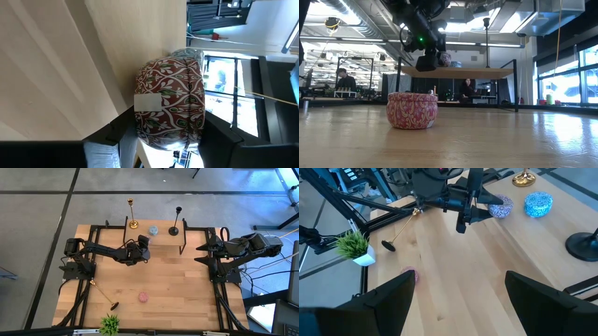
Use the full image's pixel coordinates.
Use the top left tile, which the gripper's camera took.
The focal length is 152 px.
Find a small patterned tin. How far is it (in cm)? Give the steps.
Pixel: (170, 105)
Endpoints: (134, 101), (204, 101)
Span in pixels = 204 − 134 = 70 px
Real span ≈ 3.7 cm
Depth = focal length × real span / span in pixels = 152 × 3.7 / 70 = 8.0 cm
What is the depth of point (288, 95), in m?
3.150
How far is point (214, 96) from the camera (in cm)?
381.0
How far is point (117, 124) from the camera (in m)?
0.073
